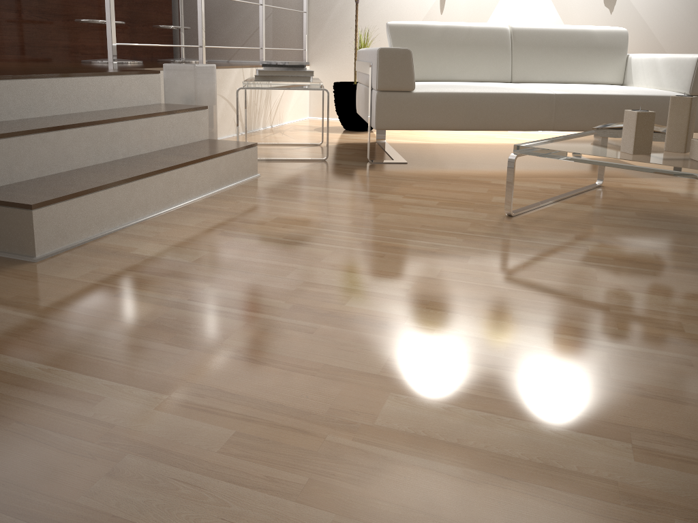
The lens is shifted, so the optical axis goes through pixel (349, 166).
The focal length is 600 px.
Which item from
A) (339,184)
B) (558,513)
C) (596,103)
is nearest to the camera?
(558,513)

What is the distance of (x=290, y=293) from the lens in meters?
1.38

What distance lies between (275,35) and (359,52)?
1.71 m

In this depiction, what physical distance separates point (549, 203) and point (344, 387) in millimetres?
1504

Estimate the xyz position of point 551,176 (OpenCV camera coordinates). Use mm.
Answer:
(943, 50, 2785)

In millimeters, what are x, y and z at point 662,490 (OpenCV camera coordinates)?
(406, 420, 772)

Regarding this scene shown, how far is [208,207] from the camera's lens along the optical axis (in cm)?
212

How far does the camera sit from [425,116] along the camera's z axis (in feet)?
9.39

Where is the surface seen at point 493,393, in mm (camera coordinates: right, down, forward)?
(238, 376, 986)

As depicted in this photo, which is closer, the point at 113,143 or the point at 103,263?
the point at 103,263

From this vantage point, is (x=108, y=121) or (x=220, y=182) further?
(x=220, y=182)

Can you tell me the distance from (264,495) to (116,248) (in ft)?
3.54

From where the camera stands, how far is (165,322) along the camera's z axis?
1.22 m

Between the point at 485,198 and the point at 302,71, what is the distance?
122 centimetres

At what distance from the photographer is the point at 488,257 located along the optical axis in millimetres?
1649

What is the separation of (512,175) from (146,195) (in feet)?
4.02

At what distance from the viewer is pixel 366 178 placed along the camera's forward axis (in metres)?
2.67

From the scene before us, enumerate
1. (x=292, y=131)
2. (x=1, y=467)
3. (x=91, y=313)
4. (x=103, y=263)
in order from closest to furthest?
(x=1, y=467) → (x=91, y=313) → (x=103, y=263) → (x=292, y=131)

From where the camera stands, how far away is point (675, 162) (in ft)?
5.79

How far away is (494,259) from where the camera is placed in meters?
1.64

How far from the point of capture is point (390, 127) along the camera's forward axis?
2.87 meters

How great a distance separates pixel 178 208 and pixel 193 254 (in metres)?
0.51

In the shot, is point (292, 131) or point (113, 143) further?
point (292, 131)
